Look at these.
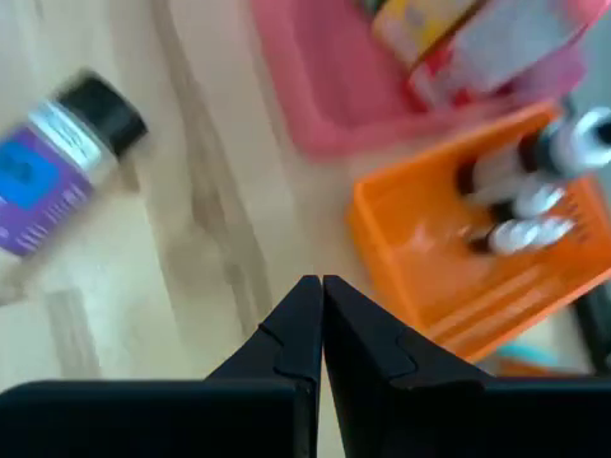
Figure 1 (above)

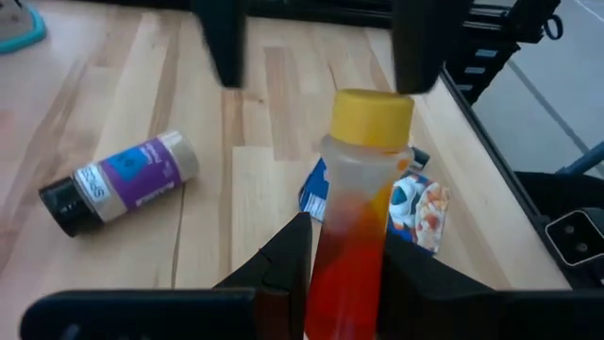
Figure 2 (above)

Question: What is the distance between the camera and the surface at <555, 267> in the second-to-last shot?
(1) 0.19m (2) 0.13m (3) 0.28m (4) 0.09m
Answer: 3

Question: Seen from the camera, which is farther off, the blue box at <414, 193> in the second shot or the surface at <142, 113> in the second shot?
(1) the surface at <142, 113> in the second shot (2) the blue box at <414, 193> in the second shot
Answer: 1

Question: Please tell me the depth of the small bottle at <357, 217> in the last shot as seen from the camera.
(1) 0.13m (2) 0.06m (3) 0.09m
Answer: 2

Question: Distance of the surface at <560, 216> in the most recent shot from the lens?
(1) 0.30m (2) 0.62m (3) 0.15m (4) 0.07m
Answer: 1

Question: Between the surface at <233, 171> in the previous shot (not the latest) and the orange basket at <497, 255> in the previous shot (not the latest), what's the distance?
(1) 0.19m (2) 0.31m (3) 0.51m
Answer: 1

